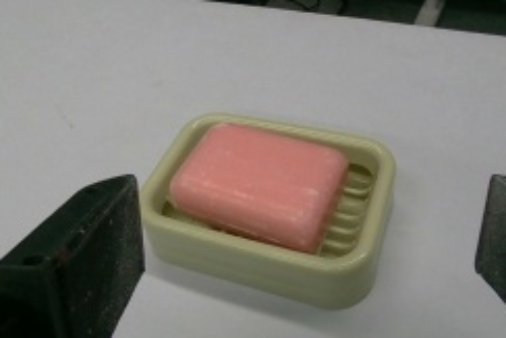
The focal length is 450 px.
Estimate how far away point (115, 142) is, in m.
0.308
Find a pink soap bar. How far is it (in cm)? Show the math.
Position in the image: (256, 181)
Opposite edges: (184, 164), (334, 204)
Apparent span = √((334 − 184)² + (204 − 164)²) = 155 px
True span ≈ 7.5 cm
Distance from the camera = focal length × true span / apparent span = 450 × 7.5 / 155 = 21.8 cm
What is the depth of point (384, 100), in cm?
30.7
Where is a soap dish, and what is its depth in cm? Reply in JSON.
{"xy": [324, 278], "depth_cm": 19.7}
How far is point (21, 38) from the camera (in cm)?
41.3
